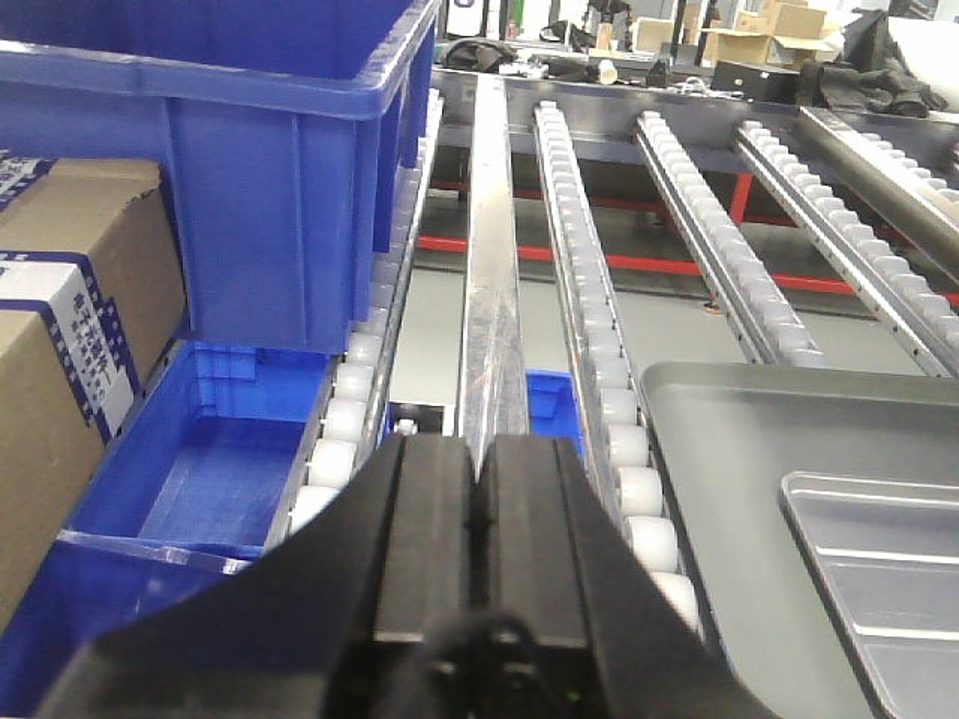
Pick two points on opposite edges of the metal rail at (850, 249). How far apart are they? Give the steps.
Real size ≈ 5.6 cm
Endpoints: (833, 266), (872, 231)
Size in the image = sqrt((872 - 833)^2 + (266 - 231)^2) = 52 px
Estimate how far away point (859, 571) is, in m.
0.357
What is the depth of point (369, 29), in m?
0.697
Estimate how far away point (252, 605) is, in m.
0.070
